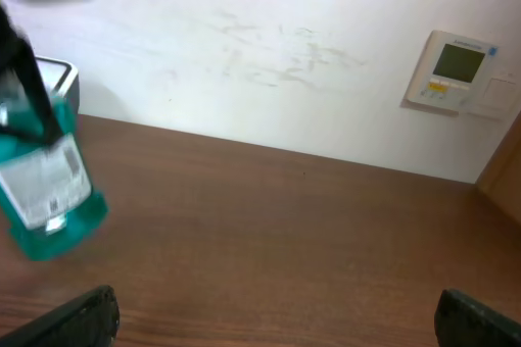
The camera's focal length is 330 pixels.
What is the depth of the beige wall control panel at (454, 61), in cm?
57.0
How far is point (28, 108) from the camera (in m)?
0.223
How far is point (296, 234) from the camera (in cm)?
41.8
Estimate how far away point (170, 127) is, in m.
0.608
